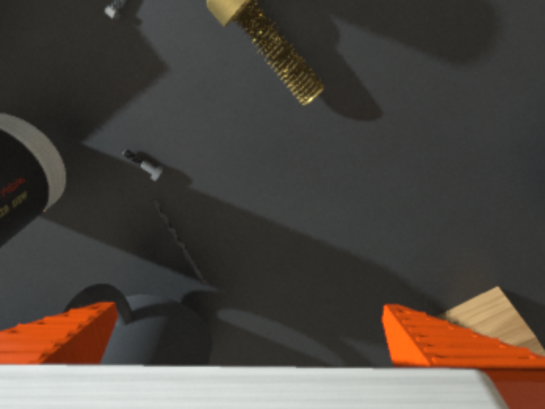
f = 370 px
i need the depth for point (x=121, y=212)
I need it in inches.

7.7 inches.

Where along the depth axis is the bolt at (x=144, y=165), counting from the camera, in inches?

7.0 inches.

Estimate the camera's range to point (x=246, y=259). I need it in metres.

0.206 metres.

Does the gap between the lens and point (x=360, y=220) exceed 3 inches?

Yep.

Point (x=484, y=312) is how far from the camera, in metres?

0.201 metres.

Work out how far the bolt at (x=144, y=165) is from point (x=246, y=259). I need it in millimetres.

72 millimetres.

